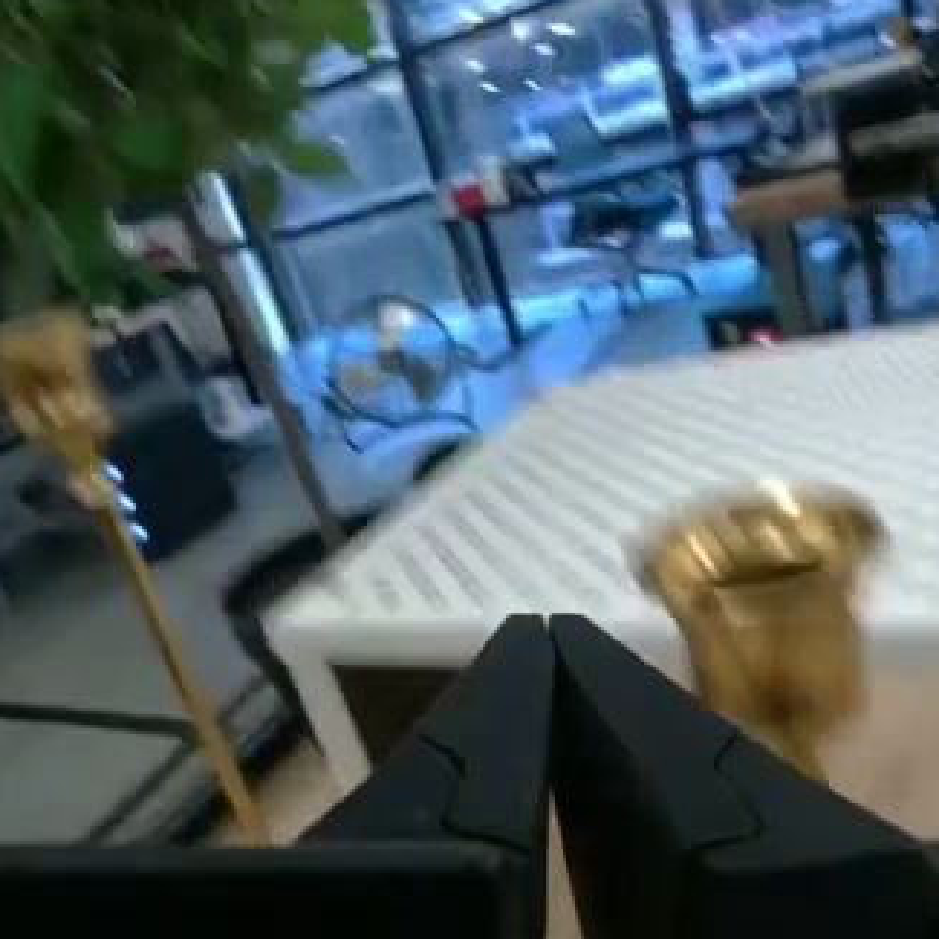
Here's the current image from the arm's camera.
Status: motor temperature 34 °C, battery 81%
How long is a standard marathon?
About 42.2 km
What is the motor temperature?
The motor temperature is 34 °C.
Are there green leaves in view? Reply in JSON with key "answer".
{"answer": "yes"}
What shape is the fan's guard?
The fan's guard is round.
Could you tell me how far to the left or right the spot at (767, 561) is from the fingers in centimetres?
3.2 centimeters right
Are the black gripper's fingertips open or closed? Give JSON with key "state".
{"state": "closed"}
